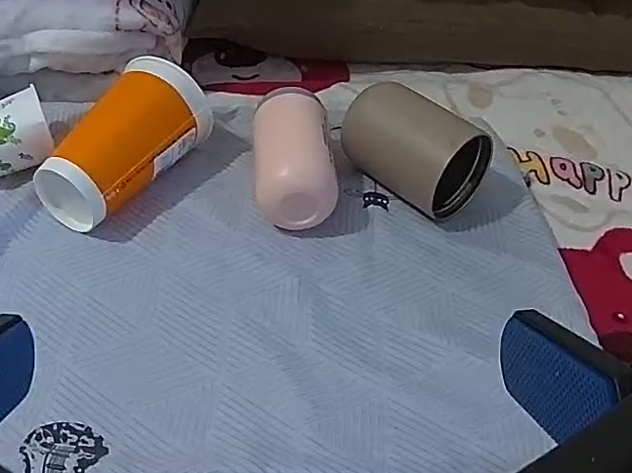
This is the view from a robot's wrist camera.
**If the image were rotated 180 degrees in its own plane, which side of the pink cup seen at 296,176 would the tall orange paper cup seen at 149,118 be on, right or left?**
Right.

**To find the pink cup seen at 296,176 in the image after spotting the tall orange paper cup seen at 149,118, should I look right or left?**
Right.

